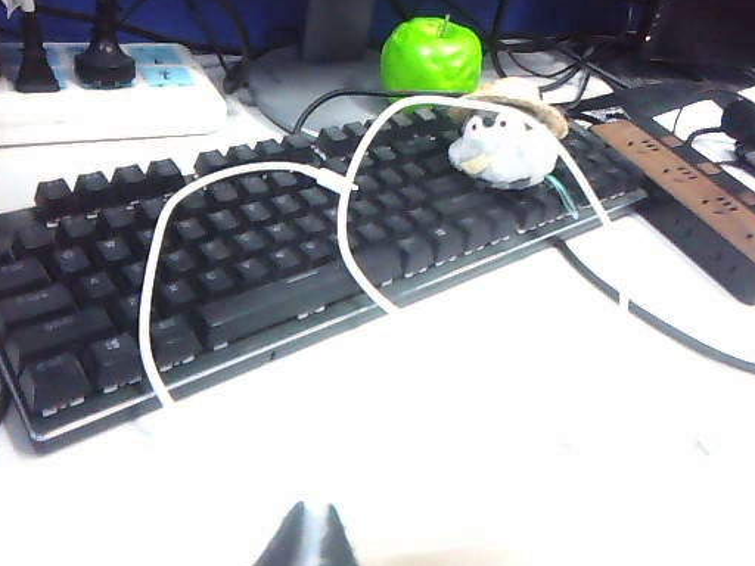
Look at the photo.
Estimate the left/right move needed to align the gripper with the power strip at (748,243). No need to be exact.
Answer: 0.25 m to the right.
What distance separates the power strip at (748,243) from the camera? No need to be exact.
Answer: 0.45 m.
